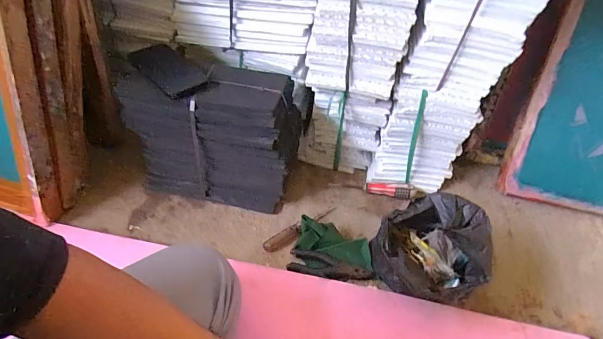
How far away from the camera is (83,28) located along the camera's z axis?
67.5cm

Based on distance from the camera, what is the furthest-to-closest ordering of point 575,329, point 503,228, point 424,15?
point 503,228, point 575,329, point 424,15

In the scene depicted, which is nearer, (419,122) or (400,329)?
(400,329)

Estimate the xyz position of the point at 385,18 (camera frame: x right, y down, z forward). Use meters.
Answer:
(0.131, -0.233, 0.580)

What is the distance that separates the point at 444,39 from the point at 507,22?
8.9 cm

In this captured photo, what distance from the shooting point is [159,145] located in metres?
0.72

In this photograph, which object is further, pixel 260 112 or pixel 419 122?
pixel 419 122

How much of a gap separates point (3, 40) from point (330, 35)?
1.575 feet

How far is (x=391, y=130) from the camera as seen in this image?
0.74m

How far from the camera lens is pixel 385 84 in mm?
658

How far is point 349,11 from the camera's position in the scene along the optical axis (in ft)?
1.94

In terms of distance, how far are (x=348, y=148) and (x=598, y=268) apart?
522 mm

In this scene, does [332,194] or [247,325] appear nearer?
[247,325]

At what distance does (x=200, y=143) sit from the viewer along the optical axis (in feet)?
2.28

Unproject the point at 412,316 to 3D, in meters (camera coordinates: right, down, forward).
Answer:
(0.180, 0.239, 0.609)

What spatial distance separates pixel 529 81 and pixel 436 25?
11.13 inches

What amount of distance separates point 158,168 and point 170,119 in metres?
0.12

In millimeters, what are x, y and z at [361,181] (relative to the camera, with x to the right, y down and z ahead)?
(129, 27, 807)

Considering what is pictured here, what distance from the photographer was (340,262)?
67.9 cm

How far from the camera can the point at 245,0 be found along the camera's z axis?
27.71 inches

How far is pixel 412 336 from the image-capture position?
1.944 feet

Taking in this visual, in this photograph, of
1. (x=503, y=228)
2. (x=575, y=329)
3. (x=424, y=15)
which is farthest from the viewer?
(x=503, y=228)

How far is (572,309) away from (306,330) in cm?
46.3
